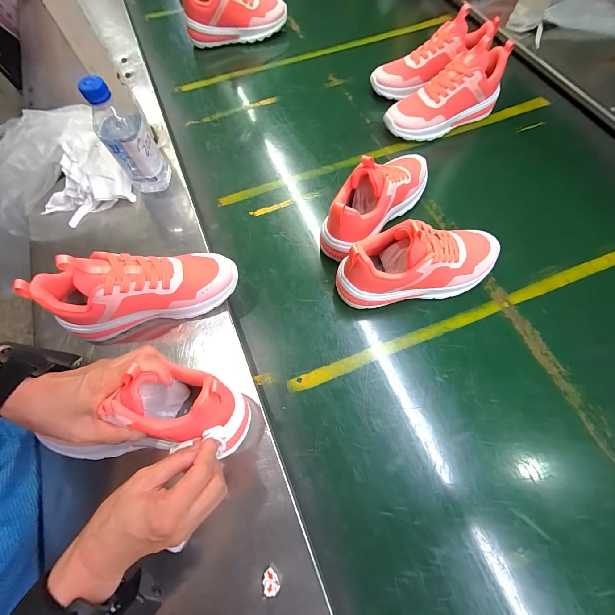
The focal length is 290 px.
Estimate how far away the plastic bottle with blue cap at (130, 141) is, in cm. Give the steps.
Edges: (84, 76), (165, 190)
True size ≈ 21.8 cm
Apparent size = √((165 − 84)² + (190 − 76)²) = 140 px
Depth = focal length × true size ÷ apparent size = 290 × 21.8 ÷ 140 = 45.2 cm
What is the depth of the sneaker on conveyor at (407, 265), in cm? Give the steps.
Edges: (337, 271), (500, 249)
True size ≈ 22.5 cm
Apparent size = √((500 − 337)² + (271 − 249)²) = 164 px
Depth = focal length × true size ÷ apparent size = 290 × 22.5 ÷ 164 = 39.8 cm
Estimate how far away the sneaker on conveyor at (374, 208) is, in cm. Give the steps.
Edges: (408, 154), (338, 261)
True size ≈ 19.4 cm
Apparent size = √((408 − 338)² + (261 − 154)²) = 128 px
Depth = focal length × true size ÷ apparent size = 290 × 19.4 ÷ 128 = 44.0 cm
